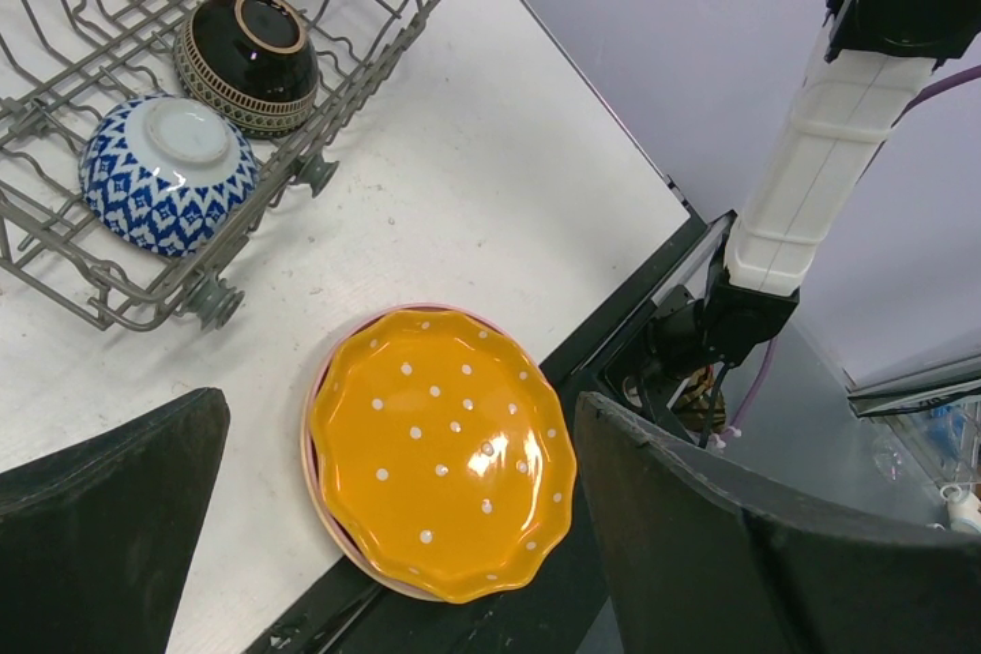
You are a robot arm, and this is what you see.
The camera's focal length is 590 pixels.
<question>Which side edge of the frame is the dark-brown bowl at column 250, row 61 farthest from: right or left?</question>
<answer>right</answer>
<question>To centre the dark-brown bowl at column 250, row 61 in the shot, which way should the camera pan, left or right?</question>
<answer>left</answer>
